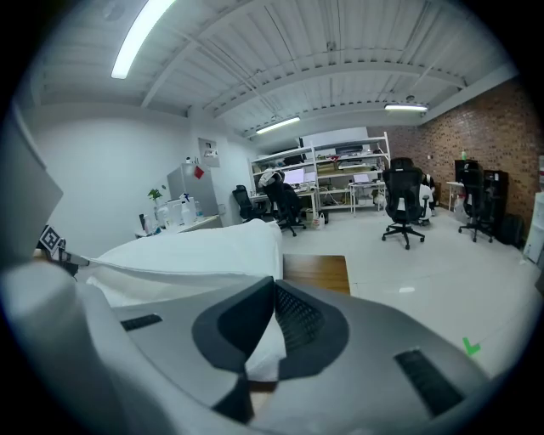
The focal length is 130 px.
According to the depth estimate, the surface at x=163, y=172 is 5.2 ft from the camera.
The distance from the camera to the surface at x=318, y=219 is 7.7 ft.
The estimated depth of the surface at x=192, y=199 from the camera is 4.0 ft.
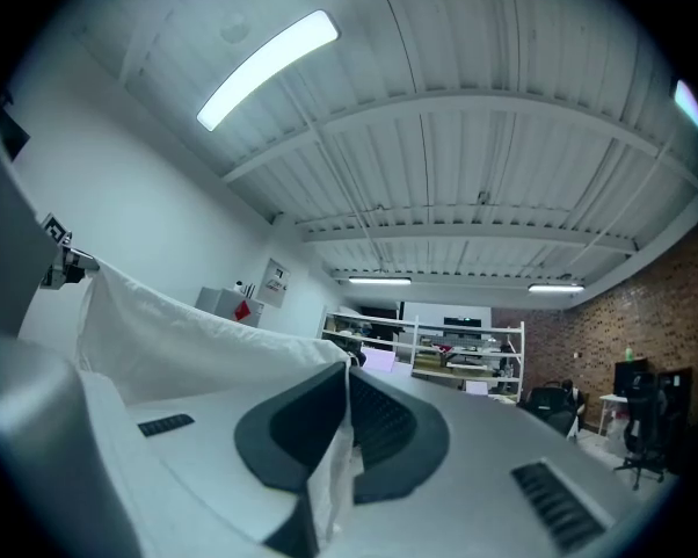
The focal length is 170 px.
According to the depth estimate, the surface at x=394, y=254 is 9.7 ft from the camera.
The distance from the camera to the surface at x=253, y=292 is 6.6 ft.
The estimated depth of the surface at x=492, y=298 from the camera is 9.8 ft.
